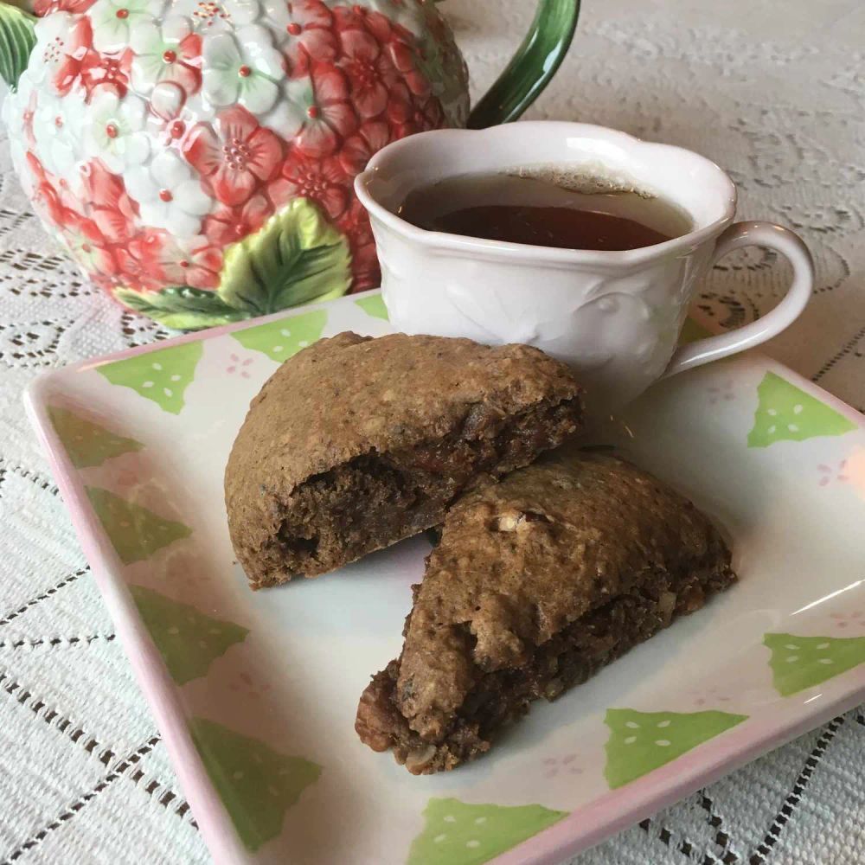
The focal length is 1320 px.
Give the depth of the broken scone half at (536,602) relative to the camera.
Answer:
278 mm
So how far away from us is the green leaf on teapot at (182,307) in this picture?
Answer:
381 mm
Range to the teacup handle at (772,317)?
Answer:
337 mm
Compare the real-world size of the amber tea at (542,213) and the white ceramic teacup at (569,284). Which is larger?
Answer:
the white ceramic teacup
